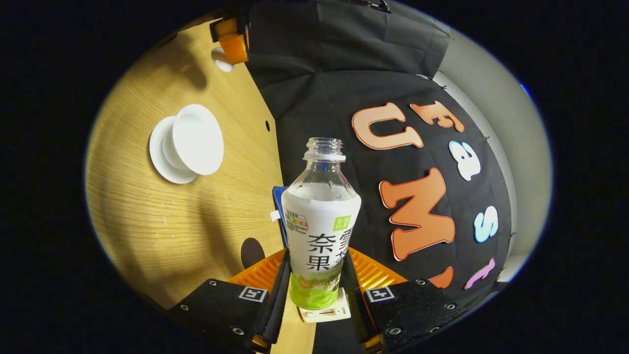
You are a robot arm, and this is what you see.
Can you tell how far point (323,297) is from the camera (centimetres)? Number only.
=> 10.8
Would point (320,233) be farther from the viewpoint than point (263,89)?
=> no
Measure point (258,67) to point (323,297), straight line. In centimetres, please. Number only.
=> 105.4
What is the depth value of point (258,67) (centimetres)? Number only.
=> 62.6
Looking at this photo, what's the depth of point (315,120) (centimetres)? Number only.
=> 68.5
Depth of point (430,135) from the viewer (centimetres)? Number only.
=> 59.6
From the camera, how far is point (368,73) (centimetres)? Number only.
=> 61.5
